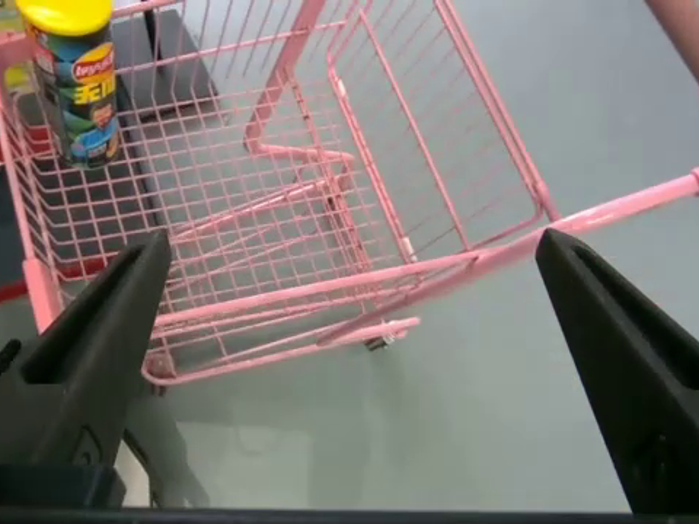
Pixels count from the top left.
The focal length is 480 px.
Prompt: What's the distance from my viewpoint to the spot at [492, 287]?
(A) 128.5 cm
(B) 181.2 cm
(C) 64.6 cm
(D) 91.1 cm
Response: A

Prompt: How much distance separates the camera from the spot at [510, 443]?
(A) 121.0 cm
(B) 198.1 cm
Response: A

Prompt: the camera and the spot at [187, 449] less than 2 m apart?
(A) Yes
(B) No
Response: A

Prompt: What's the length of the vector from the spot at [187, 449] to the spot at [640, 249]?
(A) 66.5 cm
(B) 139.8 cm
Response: B

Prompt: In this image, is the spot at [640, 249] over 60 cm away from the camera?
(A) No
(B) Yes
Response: B

